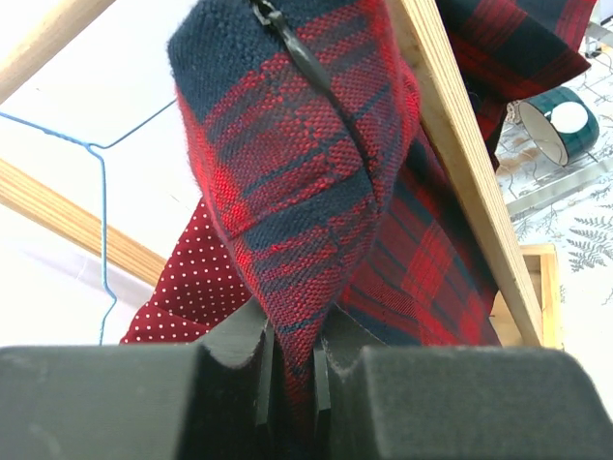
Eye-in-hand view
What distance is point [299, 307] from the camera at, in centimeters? It's roughly 8.7cm from the lens.
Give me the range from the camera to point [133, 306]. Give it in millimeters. Roughly 633mm from the viewpoint.
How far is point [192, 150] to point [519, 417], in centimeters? roughly 7.8cm
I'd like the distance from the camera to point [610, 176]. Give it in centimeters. Approximately 55.2cm.
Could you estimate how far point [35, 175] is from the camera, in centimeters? Approximately 58.4cm.
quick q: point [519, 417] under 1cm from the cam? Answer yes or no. No
